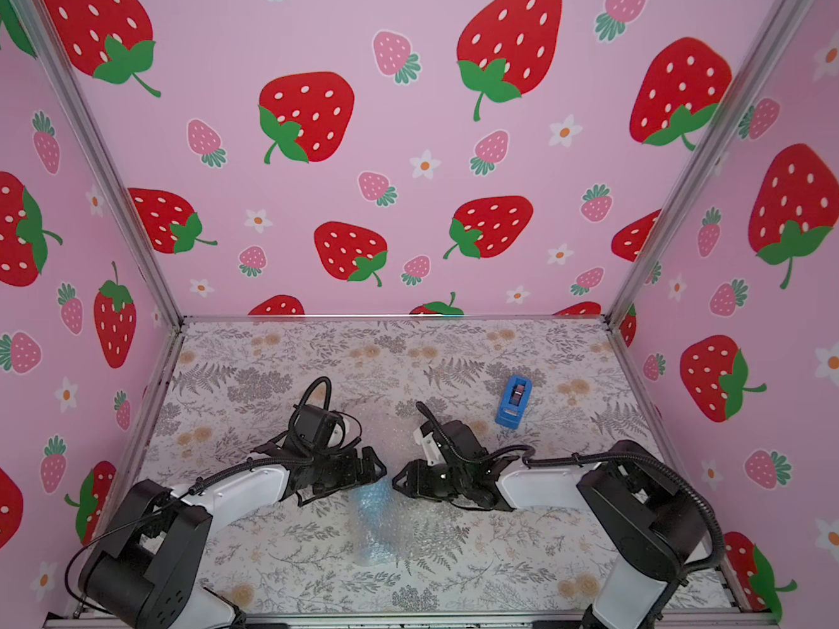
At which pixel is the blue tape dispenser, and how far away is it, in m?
(515, 401), 1.028 m
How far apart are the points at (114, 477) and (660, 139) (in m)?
1.32
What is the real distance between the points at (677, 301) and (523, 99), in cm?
56.0
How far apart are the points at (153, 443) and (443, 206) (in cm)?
82.6
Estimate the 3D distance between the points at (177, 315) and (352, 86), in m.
0.74
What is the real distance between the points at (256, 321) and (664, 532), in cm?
102.0
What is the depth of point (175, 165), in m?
0.95
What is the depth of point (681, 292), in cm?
102.3
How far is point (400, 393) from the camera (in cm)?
108.8
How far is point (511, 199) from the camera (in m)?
1.04
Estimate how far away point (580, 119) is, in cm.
89.4
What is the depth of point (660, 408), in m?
1.10
